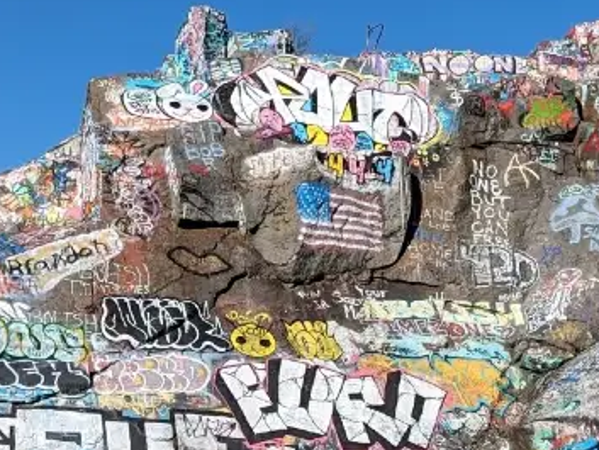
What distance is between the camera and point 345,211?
22231 millimetres

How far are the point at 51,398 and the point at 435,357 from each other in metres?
6.56

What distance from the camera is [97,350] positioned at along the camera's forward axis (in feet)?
65.2

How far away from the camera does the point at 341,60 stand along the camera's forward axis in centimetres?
2582

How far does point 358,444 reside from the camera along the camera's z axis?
19.5 m

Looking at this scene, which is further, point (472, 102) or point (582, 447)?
point (472, 102)

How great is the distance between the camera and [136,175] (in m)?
21.8

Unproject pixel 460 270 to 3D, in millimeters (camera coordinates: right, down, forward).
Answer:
(3034, 860, 22536)

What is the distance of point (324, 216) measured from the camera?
72.5ft

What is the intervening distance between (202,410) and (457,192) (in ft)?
22.8

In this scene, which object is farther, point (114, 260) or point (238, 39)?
point (238, 39)

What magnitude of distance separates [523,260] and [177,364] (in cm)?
703

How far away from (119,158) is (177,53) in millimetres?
12500

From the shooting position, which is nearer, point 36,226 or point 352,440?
point 352,440

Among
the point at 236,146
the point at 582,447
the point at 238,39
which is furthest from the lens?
the point at 238,39

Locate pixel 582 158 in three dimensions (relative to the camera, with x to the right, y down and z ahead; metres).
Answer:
(5.60, -1.31, 23.67)

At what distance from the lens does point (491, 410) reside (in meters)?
20.4

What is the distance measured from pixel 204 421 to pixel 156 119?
7.04m

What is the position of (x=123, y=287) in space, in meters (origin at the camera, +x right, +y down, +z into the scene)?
(-2.99, 1.08, 20.69)

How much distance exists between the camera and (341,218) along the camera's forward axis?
72.8 feet

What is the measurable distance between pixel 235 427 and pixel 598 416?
594cm

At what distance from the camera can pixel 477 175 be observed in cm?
2345

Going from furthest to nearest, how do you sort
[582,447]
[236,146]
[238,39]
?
[238,39], [236,146], [582,447]
